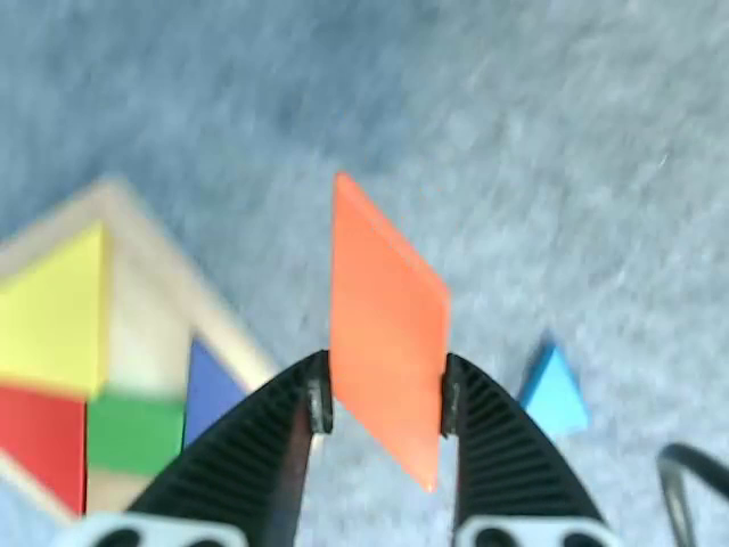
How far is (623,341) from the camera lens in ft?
0.607

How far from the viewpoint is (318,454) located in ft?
0.685

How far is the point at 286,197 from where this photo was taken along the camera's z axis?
0.543ft

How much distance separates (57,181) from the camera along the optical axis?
0.165 m

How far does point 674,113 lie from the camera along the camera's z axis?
15.4 centimetres

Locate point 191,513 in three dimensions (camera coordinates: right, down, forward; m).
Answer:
(-0.028, 0.036, 0.078)

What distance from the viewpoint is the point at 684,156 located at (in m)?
0.159

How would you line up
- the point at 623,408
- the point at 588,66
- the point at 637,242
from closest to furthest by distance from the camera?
the point at 588,66 → the point at 637,242 → the point at 623,408

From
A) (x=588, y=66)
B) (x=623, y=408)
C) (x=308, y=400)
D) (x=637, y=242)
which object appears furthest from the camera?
(x=623, y=408)

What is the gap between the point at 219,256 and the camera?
0.174 m

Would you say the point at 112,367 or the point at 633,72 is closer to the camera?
the point at 633,72

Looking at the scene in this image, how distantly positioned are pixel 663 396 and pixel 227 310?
0.164 meters

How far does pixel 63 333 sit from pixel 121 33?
0.100 m

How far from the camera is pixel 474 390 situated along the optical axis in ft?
0.369

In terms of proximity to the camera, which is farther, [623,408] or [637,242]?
[623,408]

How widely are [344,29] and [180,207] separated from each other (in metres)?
0.076

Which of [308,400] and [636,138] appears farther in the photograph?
[636,138]

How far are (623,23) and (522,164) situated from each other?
0.046m

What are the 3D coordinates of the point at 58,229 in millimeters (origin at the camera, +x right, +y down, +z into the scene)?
(-100, -14, 162)

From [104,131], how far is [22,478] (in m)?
0.147

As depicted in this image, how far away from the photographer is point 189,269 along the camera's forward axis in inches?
6.71

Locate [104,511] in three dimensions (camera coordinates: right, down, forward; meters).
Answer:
(-0.112, 0.097, 0.210)
